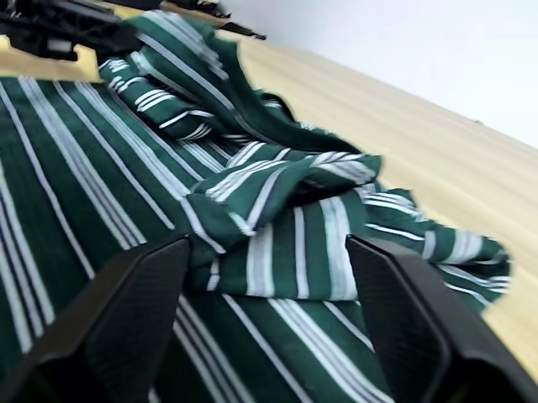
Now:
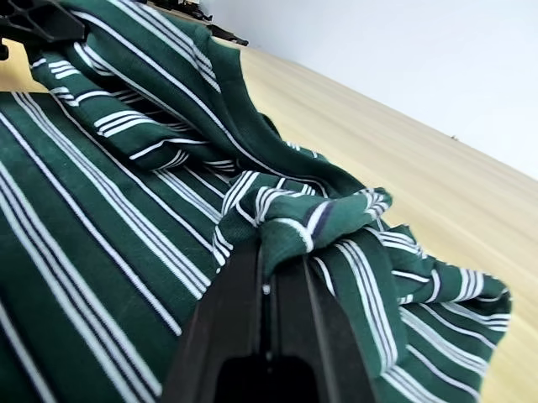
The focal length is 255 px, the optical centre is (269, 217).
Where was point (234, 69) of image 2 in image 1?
moved
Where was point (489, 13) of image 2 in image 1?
out of view
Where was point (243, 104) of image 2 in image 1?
moved
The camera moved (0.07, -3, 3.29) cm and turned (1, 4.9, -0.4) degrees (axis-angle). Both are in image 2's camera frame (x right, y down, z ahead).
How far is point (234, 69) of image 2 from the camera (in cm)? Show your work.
In image 1: it moved, so can't triangulate
Estimated depth ~ 15.4 cm
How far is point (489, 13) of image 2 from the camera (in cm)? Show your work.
In image 1: out of view, so can't triangulate
Estimated depth ~ 53.3 cm
